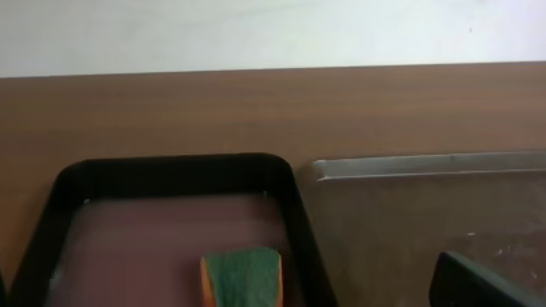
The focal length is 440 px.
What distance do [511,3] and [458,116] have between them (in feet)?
0.75

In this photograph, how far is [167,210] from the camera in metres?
0.36

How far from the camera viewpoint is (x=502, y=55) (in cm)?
67.0

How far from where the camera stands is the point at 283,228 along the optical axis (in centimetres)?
35.2

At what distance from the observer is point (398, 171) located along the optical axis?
1.390ft

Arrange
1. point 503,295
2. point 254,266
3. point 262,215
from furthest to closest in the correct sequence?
point 262,215 > point 254,266 > point 503,295

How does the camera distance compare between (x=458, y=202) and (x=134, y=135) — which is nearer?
(x=458, y=202)

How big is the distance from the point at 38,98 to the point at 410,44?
20.40 inches

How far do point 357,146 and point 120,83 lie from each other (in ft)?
1.06

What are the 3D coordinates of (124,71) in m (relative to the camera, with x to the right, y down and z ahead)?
(-0.212, -0.117, 0.595)

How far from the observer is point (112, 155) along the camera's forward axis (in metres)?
0.43

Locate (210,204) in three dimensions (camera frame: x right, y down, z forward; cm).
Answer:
(-5.4, 4.4, 37.1)

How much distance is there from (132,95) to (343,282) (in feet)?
1.19

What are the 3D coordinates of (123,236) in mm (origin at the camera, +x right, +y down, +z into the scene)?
(-117, 66, 333)

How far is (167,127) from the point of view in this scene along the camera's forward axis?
0.48 metres

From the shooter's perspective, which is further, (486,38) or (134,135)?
(486,38)

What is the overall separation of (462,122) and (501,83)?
14.4cm

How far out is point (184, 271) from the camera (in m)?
0.31

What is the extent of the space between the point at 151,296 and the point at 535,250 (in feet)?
0.94

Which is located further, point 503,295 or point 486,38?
point 486,38

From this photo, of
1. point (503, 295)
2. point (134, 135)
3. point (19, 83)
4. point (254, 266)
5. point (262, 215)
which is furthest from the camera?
point (19, 83)

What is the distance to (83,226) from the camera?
34.0 centimetres

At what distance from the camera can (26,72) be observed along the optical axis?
1.886 ft
